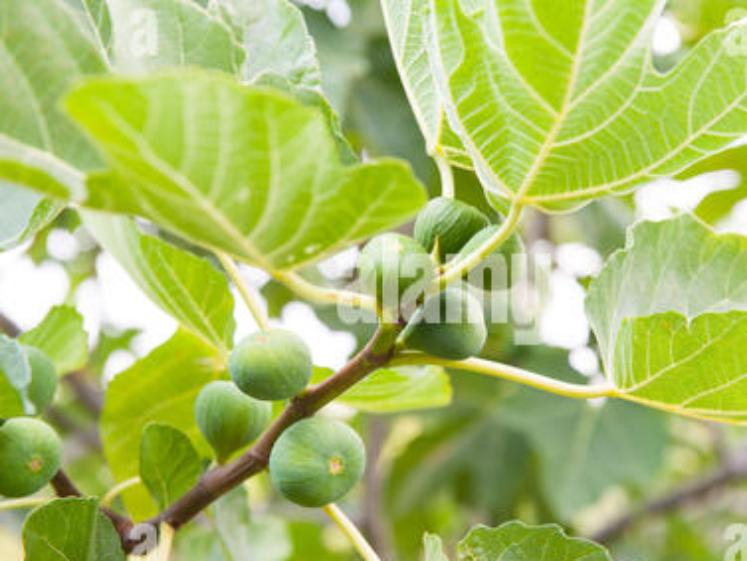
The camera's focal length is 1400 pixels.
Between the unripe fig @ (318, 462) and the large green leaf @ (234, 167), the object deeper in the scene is the unripe fig.
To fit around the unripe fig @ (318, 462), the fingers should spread 3 centimetres.
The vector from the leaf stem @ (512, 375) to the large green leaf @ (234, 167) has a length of 14 centimetres.
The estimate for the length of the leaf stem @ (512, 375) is 8 centimetres.
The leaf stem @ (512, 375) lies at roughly 49 centimetres from the camera.
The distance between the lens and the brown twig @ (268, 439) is 51 centimetres.
